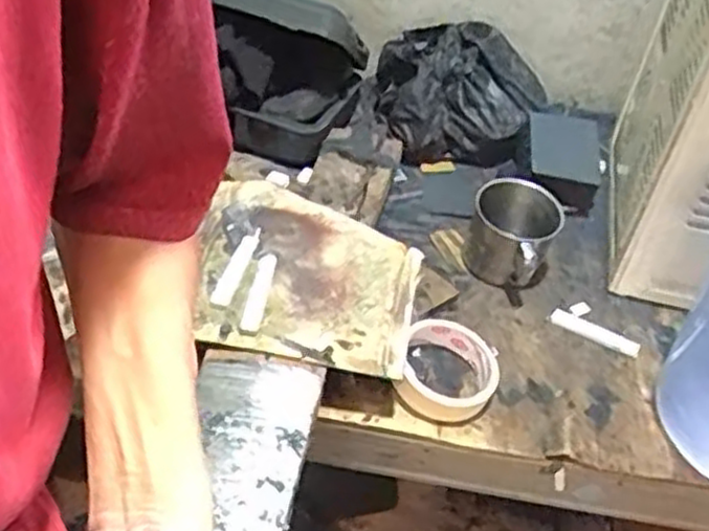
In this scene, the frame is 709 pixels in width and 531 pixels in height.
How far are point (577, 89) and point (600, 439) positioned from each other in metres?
0.559

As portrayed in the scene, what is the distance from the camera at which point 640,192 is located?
29.47 inches

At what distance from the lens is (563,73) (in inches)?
41.65

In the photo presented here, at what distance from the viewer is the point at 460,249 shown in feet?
2.651

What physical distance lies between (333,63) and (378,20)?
262 mm

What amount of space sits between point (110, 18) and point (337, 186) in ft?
1.615

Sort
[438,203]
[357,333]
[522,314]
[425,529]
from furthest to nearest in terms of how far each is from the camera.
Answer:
[425,529]
[438,203]
[522,314]
[357,333]

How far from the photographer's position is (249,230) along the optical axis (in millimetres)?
708

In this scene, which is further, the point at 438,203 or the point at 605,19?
the point at 605,19

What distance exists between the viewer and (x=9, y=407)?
360mm

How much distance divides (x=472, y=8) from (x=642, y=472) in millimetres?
634

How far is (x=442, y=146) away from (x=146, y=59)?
1.931 feet

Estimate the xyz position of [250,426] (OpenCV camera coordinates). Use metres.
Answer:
(-0.076, 0.119, 0.576)

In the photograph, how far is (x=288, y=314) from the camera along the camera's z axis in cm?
64.6

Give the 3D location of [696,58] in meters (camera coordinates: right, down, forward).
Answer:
(0.279, -0.169, 0.662)

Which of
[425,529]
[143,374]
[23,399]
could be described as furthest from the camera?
[425,529]

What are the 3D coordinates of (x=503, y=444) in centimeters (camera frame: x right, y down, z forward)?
(12.3, 14.8, 65.0)

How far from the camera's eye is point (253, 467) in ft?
1.819

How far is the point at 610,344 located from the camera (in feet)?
2.400

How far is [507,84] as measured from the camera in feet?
2.920

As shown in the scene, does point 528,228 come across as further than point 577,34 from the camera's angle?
No

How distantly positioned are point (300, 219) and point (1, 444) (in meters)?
0.405
